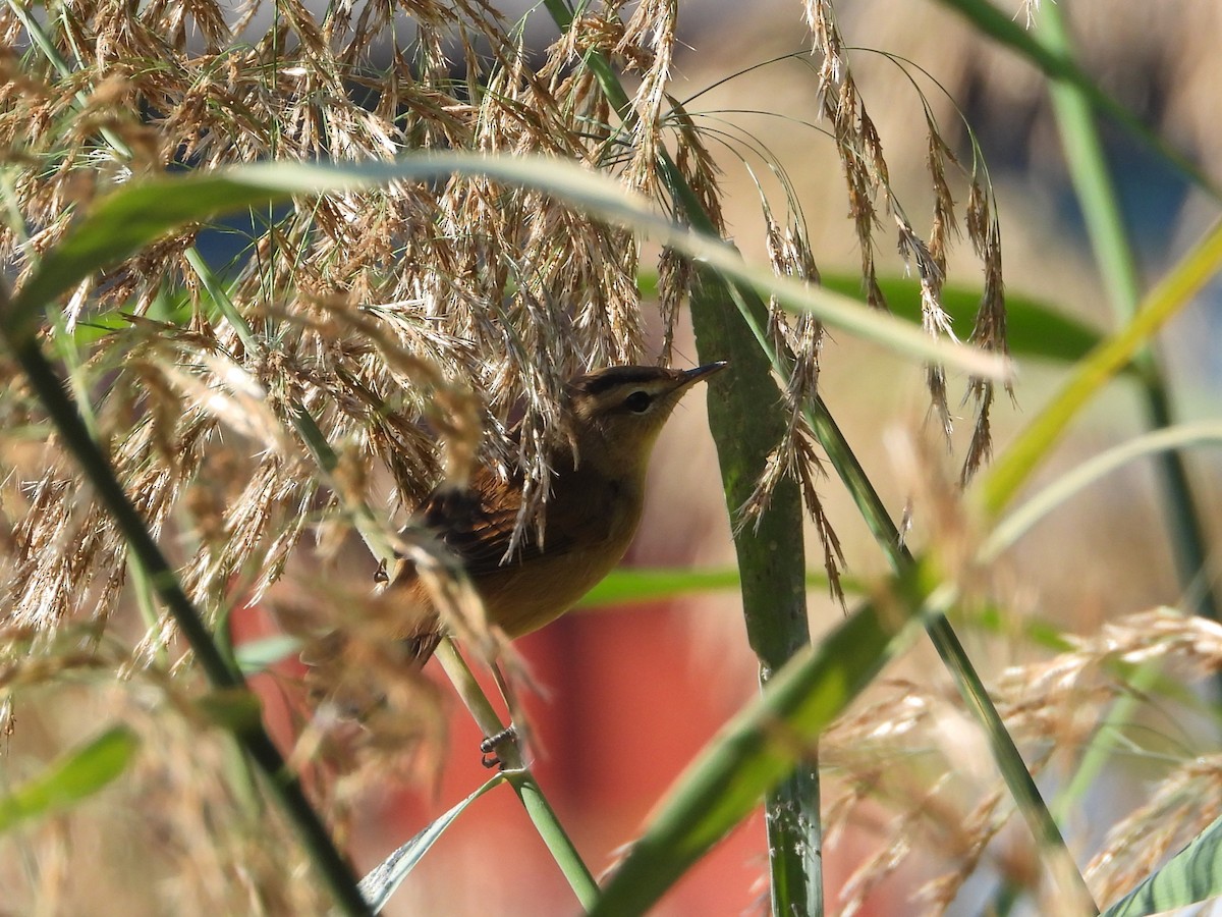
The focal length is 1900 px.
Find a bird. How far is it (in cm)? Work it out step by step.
Pixel: (568, 509)
Edge pixels: (409, 654), (720, 361)
Size in pixels = √((720 - 409)² + (654 - 361)²) = 427 px
Real size ≈ 10.5 cm
Depth = focal length × real size / size in pixels = 1900 × 10.5 / 427 = 46.7 cm
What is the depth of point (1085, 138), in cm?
35.7
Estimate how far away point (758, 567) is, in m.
0.329
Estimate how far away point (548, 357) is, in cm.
32.9
